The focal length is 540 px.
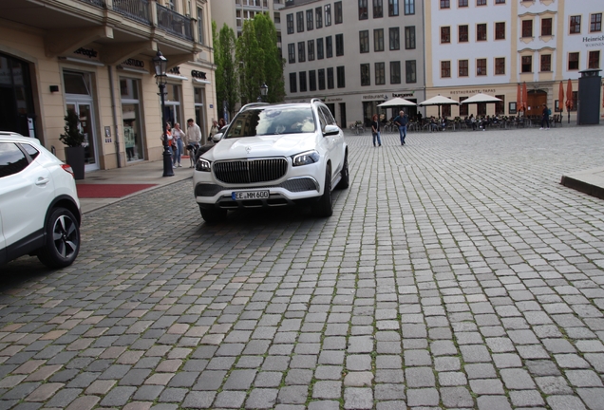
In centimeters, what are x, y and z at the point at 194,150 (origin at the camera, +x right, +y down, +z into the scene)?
(-416, -211, 2103)

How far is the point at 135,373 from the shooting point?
3.62m

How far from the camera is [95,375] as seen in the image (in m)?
3.62

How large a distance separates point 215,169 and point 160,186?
702cm

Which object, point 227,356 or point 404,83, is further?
point 404,83

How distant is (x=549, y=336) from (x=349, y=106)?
63494 millimetres

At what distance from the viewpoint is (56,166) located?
261 inches

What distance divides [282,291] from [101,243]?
3.89m

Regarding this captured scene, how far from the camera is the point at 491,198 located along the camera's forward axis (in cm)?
957

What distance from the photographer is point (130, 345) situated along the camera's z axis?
4078 millimetres

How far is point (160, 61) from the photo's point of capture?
1783 centimetres

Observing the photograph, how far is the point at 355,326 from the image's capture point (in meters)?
4.18

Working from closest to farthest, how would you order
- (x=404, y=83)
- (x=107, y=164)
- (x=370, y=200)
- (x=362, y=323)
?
(x=362, y=323) < (x=370, y=200) < (x=107, y=164) < (x=404, y=83)

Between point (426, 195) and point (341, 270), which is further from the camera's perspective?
point (426, 195)

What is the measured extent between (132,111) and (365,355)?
2145 centimetres

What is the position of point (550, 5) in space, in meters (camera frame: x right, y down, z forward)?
(25.85, -20.81, 56.69)

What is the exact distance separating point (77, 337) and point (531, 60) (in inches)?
2412

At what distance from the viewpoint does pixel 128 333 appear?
4336 mm

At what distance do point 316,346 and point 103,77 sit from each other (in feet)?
62.5

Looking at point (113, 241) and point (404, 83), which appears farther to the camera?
point (404, 83)

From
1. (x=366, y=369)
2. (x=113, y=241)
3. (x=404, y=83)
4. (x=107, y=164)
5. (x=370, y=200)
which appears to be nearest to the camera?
(x=366, y=369)

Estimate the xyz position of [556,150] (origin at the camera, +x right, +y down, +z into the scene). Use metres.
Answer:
(8.74, -1.88, 18.73)

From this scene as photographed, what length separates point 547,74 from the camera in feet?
188
